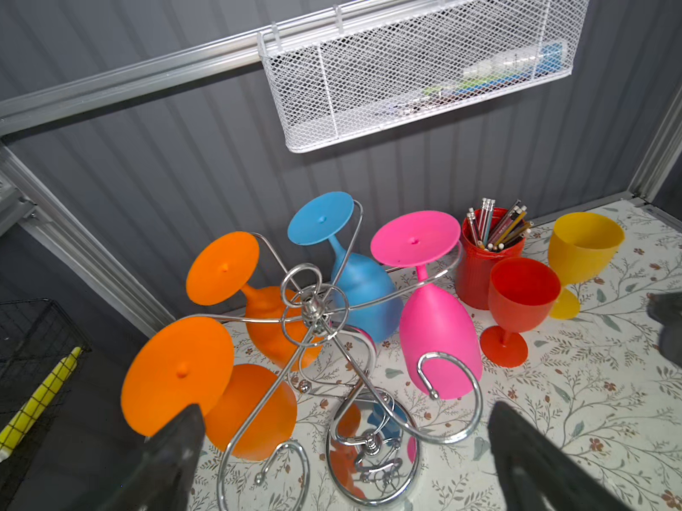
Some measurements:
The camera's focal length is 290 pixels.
* **the surface at (397, 63) camera range (inches):** 14.9
* **range to the surface at (540, 280) (inches):** 16.1
* **line length the surface at (25, 63) to the surface at (86, 291) (inches):** 13.5
* **farther from viewpoint the surface at (25, 63) vs the surface at (86, 291):** surface at (86, 291)
* **true distance the surface at (397, 63) to the surface at (540, 280) (inches):** 13.6
* **distance camera to the surface at (140, 194) (inches):** 20.1
* **the surface at (680, 412) camera range (inches):** 15.2
